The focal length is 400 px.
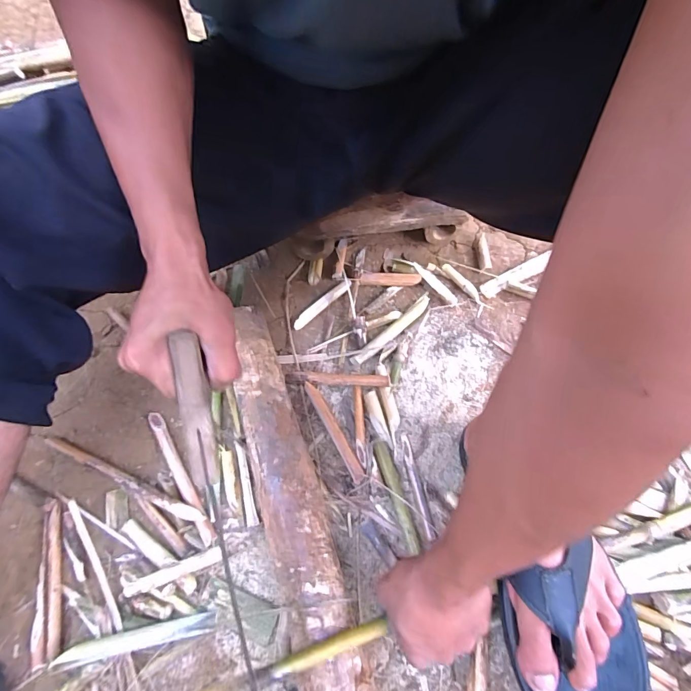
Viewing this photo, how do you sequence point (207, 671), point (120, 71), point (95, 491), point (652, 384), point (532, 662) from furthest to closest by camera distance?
point (95, 491)
point (207, 671)
point (532, 662)
point (120, 71)
point (652, 384)

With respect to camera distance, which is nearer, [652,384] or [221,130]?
[652,384]

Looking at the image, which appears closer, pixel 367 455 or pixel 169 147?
pixel 169 147

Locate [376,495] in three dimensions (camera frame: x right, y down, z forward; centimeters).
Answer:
(3.4, 16.9, 44.8)

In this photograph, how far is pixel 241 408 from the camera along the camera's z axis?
1.485ft

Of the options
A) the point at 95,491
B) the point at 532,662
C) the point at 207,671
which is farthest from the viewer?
the point at 95,491

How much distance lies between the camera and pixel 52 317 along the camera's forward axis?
37.1 centimetres

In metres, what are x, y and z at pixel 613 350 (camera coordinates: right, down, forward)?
(0.097, 0.002, 0.145)

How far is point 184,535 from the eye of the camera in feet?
1.451

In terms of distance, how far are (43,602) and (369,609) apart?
0.341 m

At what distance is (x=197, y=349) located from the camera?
29.2 centimetres

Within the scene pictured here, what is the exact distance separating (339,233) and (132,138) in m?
0.302

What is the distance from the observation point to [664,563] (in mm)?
399

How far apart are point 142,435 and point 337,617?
0.310 metres

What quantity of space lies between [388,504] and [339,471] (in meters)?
0.067

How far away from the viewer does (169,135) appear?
30.1 cm

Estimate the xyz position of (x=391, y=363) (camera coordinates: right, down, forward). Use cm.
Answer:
(6.1, 2.3, 52.1)

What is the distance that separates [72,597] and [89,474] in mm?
125

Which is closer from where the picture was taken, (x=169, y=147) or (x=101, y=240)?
(x=169, y=147)

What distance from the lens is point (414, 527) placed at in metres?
0.430

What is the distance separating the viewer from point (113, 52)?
27.6 cm

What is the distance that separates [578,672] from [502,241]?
50.5 centimetres

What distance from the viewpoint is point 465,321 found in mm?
555
